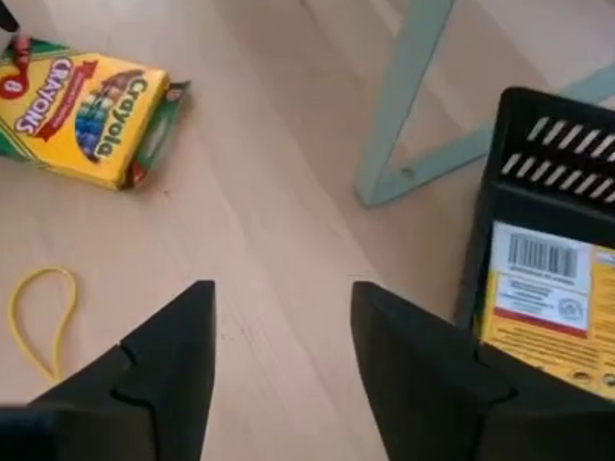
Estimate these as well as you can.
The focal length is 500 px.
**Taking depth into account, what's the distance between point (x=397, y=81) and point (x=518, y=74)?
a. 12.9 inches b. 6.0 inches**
b. 6.0 inches

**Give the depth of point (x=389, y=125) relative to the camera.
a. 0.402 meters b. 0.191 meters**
b. 0.191 meters

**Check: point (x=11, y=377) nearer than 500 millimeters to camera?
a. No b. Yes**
b. Yes

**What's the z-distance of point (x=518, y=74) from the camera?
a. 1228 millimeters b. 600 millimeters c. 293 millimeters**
c. 293 millimeters

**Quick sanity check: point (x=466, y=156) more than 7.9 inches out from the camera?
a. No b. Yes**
b. Yes

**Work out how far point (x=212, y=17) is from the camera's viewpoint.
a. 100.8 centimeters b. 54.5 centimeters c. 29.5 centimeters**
c. 29.5 centimeters

